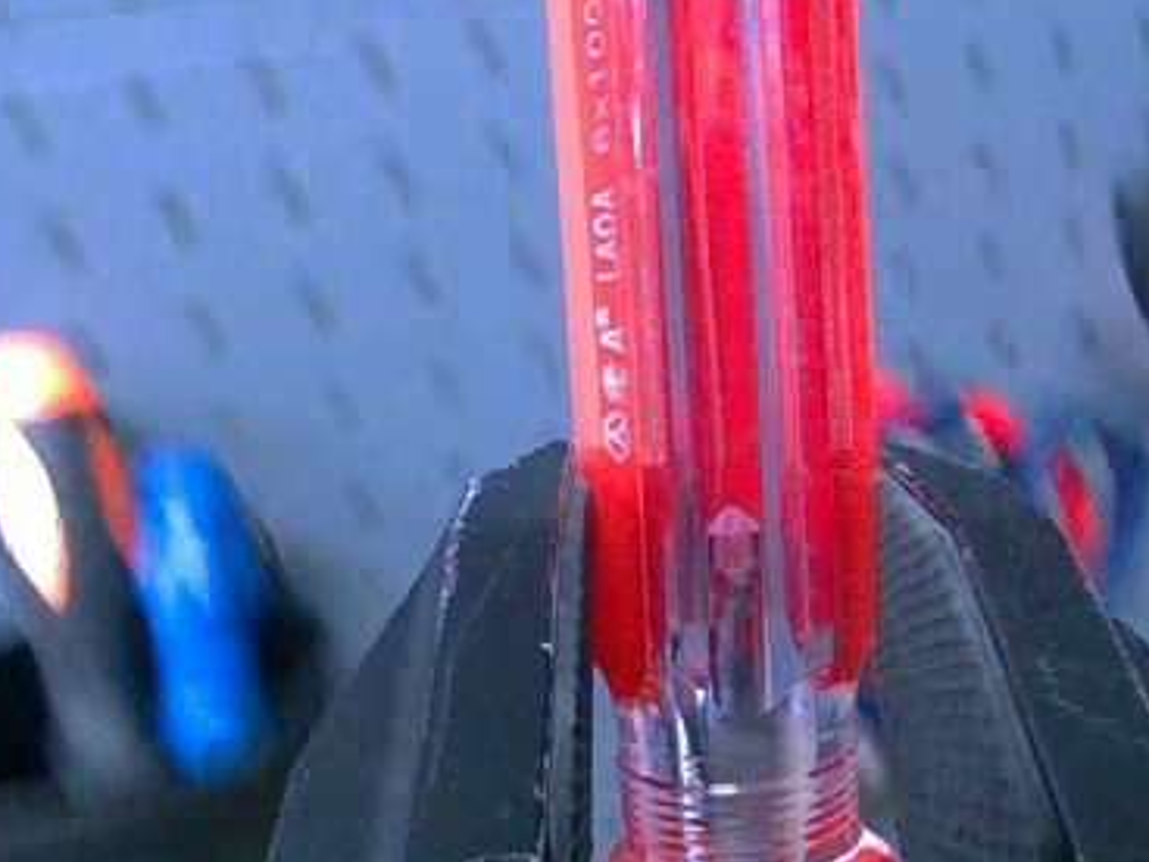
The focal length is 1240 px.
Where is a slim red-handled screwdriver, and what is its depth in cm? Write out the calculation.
Position in the image: (704, 1)
Opposite edges: (583, 468), (876, 455)
Apparent size = √((876 - 583)² + (468 - 455)²) = 293 px
Actual size ≈ 2.2 cm
Distance from the camera = focal length × actual size / apparent size = 1240 × 2.2 / 293 = 9.3 cm
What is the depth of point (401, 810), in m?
0.064
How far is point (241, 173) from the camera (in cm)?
28.4
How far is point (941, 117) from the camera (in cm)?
32.6
